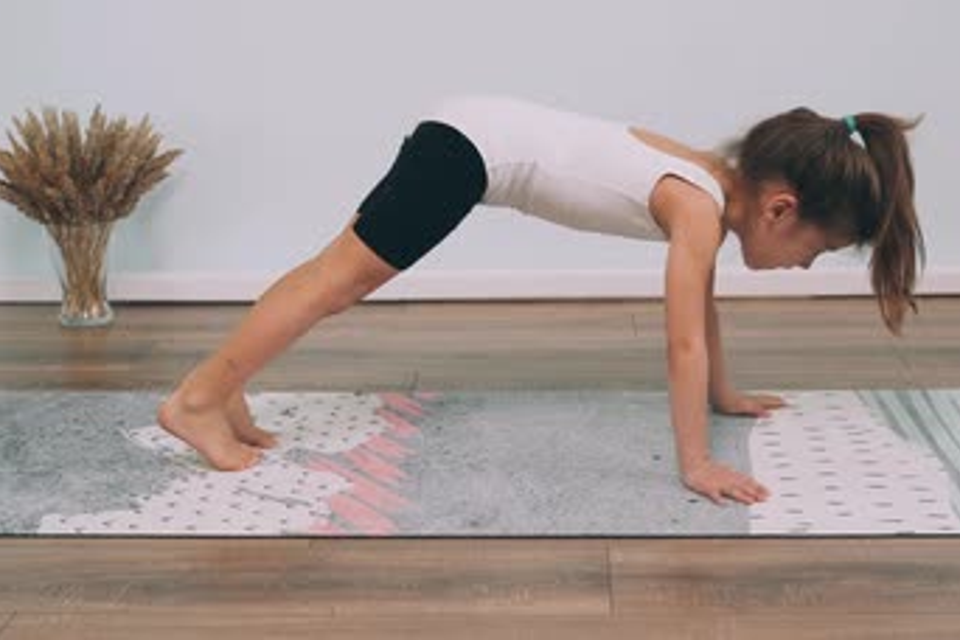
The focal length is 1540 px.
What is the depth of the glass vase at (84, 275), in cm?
299.8
